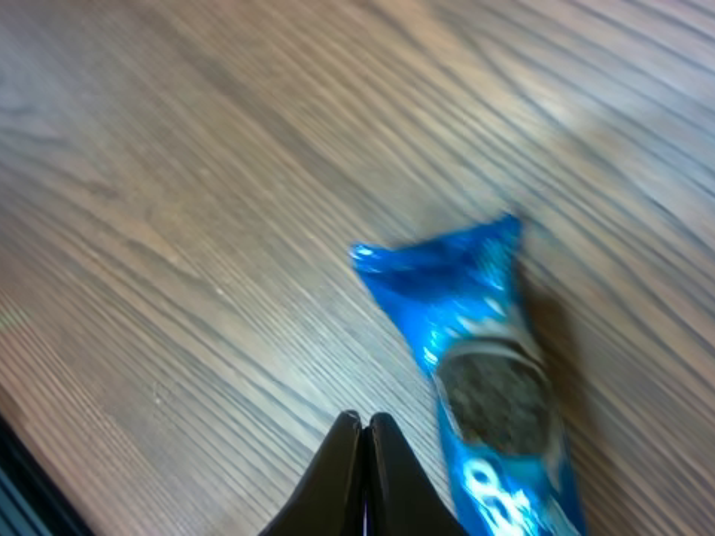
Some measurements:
the spot at [157, 344] depth value ... 10.7 inches.
the spot at [105, 285] depth value ... 11.1 inches.
the spot at [626, 276] depth value ... 6.7 inches.
the spot at [264, 369] depth value ... 9.6 inches.
the spot at [94, 334] depth value ... 11.5 inches.
the spot at [535, 273] depth value ... 7.2 inches.
range to the spot at [82, 439] ... 12.3 inches.
Euclidean distance the spot at [82, 439] to the spot at [264, 369] ... 6.3 inches.
